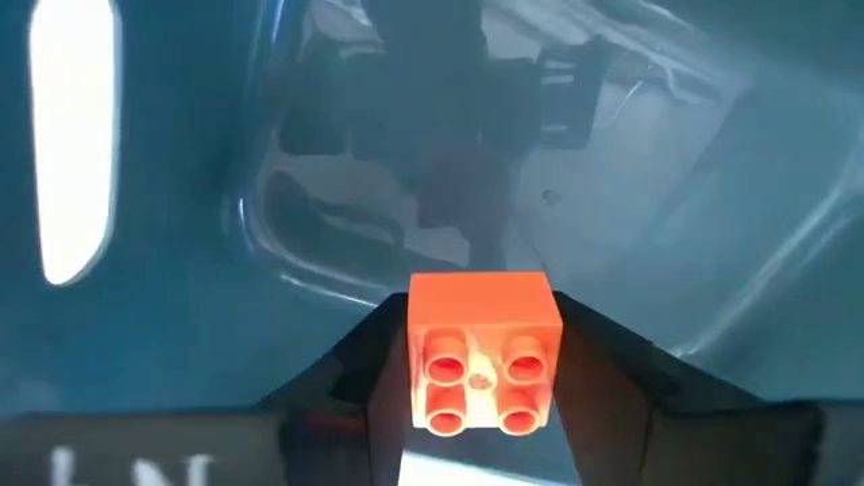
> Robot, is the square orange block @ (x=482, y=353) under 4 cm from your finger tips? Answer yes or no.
Yes
